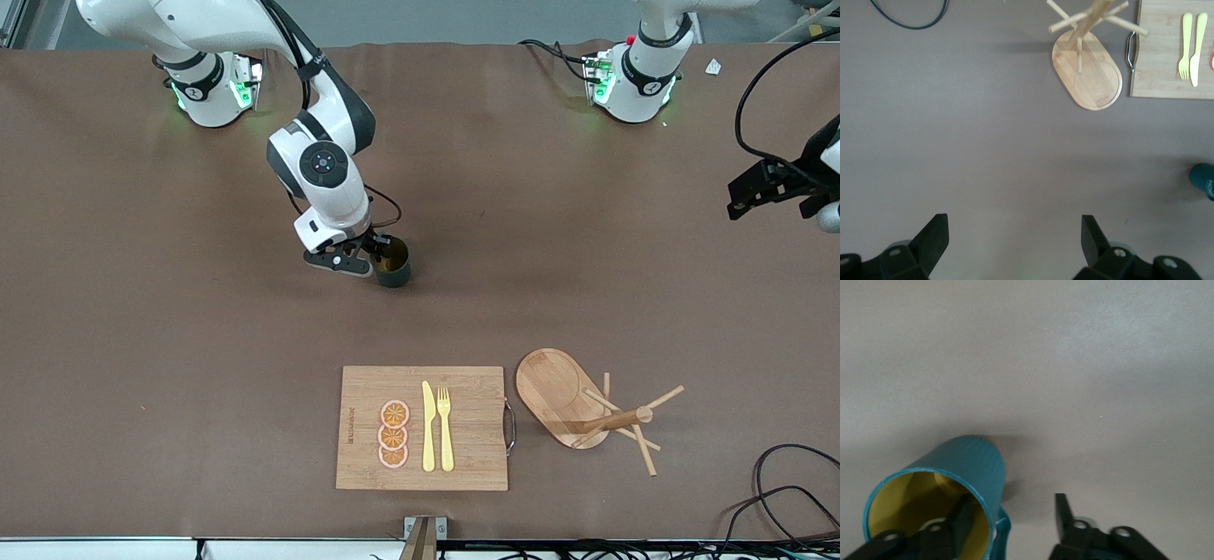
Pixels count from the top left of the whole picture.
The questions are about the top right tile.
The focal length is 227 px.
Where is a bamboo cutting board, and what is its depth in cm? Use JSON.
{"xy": [1164, 69], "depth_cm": 57.3}
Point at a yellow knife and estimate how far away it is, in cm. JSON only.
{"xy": [1197, 47], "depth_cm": 56.1}
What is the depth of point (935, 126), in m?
0.609
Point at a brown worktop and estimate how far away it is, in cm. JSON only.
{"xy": [986, 146], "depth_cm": 61.9}
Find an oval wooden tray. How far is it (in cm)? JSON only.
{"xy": [1097, 81], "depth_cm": 58.3}
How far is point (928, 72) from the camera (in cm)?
58.7
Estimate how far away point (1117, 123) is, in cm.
61.1
